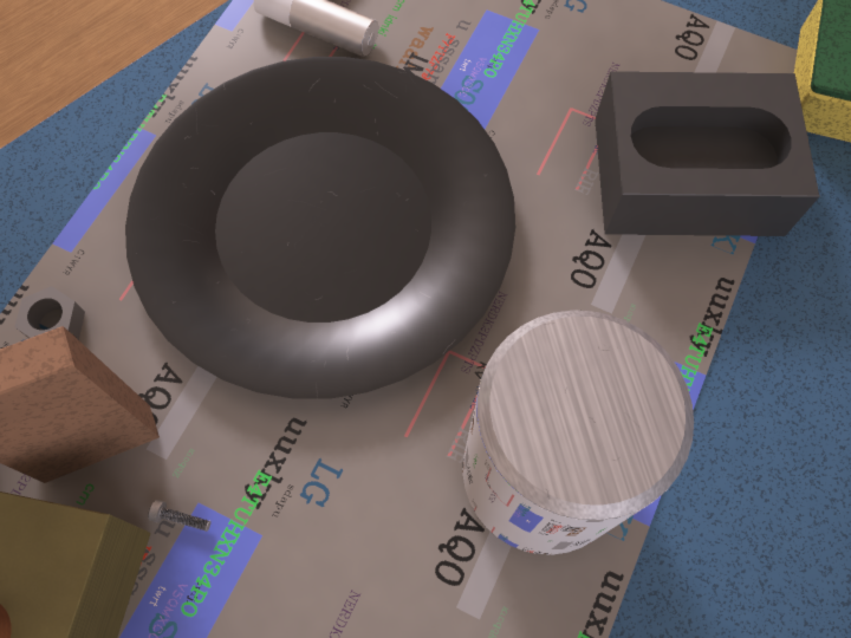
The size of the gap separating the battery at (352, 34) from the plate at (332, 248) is 0.9 centimetres.
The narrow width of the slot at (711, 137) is 3.6 centimetres.
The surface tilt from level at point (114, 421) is 90 deg.
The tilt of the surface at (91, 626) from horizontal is 90 deg.
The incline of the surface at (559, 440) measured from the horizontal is 0 deg.
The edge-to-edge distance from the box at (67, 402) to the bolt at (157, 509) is 2.9 centimetres.
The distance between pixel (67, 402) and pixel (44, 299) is 10.6 centimetres.
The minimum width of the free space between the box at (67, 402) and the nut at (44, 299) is 4.5 centimetres.
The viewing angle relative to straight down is 22 deg.
